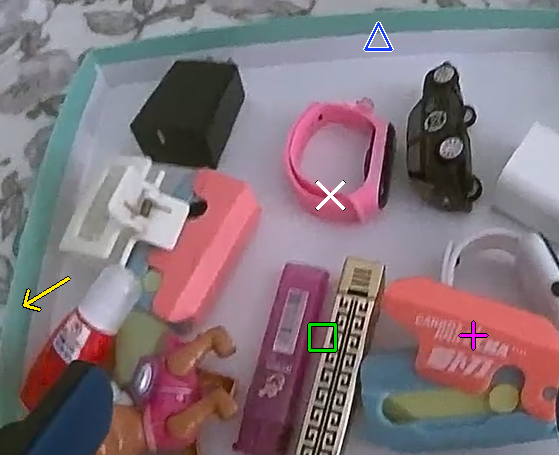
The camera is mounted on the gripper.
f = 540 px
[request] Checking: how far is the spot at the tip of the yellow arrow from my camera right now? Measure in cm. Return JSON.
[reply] {"answer_cm": 22.4}
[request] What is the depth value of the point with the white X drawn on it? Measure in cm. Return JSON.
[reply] {"answer_cm": 22.8}
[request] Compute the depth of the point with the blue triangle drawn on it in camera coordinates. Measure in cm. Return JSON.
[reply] {"answer_cm": 27.5}
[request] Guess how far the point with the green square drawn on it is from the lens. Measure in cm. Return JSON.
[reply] {"answer_cm": 21.1}
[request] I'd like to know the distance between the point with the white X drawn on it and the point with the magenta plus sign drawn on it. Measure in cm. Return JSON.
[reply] {"answer_cm": 9.1}
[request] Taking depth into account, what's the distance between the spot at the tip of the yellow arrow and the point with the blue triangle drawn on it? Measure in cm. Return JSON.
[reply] {"answer_cm": 22.5}
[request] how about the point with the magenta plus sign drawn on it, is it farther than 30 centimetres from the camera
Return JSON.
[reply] {"answer": false}
